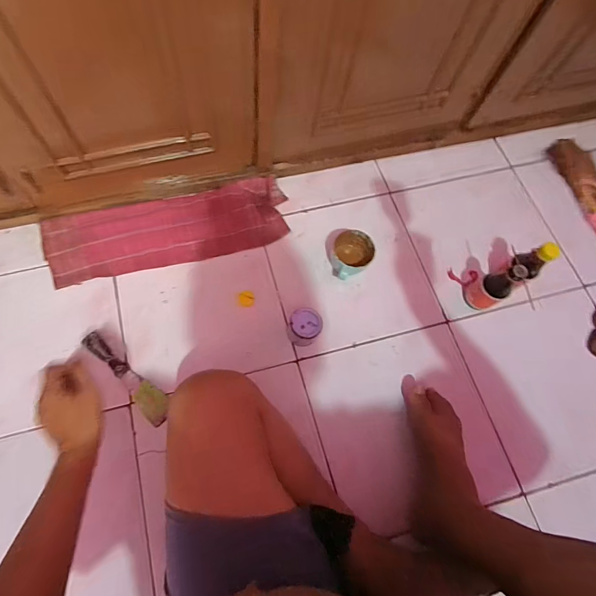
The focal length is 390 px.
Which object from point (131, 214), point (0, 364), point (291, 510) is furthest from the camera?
point (131, 214)

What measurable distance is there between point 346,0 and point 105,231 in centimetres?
58.8

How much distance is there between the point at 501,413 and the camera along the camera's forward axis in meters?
0.734

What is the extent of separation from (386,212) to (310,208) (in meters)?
0.164

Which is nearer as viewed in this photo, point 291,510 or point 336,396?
point 291,510

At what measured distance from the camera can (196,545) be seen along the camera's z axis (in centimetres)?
50.7

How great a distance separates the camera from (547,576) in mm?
436

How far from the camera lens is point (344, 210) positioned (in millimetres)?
838

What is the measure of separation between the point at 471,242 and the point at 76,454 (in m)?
0.806

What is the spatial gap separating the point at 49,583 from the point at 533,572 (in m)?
0.508

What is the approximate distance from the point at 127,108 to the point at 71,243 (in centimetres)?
29.7

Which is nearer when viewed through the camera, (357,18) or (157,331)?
(357,18)

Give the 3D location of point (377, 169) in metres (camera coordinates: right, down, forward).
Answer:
(0.177, -0.293, 0.892)

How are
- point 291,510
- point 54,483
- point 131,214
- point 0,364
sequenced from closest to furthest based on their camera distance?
point 54,483
point 291,510
point 0,364
point 131,214

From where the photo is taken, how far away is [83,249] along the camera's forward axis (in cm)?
74.4

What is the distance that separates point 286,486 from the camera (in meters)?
0.531

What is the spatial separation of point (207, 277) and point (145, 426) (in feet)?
0.954

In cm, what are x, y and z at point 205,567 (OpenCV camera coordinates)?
(-12.1, 34.3, 50.2)

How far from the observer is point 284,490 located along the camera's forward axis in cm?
52.9

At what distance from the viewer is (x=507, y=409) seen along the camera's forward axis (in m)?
0.734

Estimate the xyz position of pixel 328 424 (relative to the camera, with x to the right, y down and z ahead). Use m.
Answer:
(0.049, 0.220, 0.699)

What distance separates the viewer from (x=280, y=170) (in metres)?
0.820

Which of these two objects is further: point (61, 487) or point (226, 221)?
point (226, 221)
